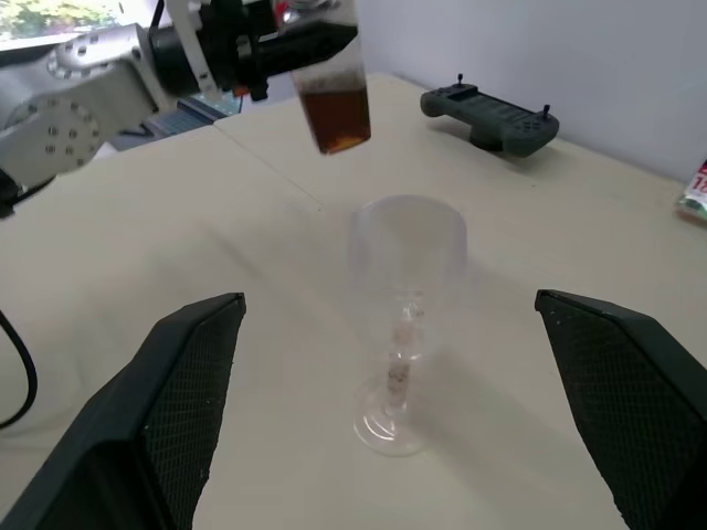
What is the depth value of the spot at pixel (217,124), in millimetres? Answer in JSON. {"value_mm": 763}
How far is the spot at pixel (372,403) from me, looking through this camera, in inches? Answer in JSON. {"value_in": 12.9}
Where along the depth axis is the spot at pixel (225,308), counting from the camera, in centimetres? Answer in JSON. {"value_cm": 9.1}
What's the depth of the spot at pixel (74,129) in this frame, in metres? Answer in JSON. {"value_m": 0.280}
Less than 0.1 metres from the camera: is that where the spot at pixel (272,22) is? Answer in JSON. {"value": false}
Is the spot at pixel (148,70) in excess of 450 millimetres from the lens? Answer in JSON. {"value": false}
